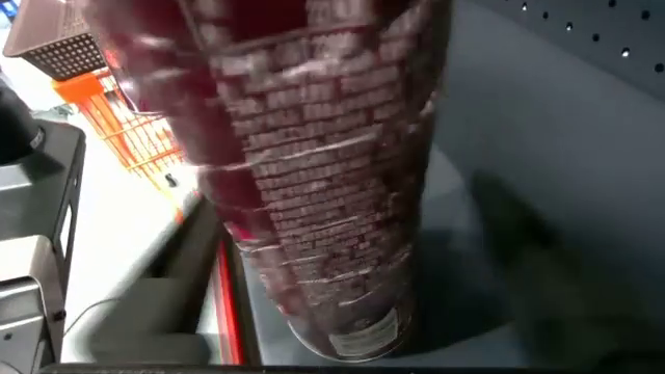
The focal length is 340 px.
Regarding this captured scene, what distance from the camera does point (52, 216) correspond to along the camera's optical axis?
361 mm

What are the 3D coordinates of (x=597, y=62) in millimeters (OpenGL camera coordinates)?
(210, 98, -262)

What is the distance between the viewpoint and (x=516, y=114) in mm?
260

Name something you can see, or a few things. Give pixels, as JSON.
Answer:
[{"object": "pale label strip", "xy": [363, 335]}]

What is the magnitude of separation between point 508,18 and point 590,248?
0.259 m

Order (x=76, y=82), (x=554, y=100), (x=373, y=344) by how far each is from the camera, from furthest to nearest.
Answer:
(x=76, y=82) → (x=554, y=100) → (x=373, y=344)

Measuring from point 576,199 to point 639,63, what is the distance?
0.397 feet

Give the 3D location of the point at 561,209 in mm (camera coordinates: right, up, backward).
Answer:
(138, -13, -200)

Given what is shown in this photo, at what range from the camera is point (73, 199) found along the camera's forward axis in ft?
1.314

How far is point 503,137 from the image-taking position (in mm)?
247

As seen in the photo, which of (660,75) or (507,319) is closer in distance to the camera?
(507,319)

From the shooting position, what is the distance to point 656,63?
22.5cm

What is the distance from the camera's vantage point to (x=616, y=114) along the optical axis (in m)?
0.242

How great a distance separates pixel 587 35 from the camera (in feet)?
0.865

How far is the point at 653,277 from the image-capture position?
0.167 m

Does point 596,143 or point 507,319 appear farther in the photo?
point 596,143

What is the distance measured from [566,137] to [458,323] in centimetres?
16.3

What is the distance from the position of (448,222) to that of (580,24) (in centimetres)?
20.9
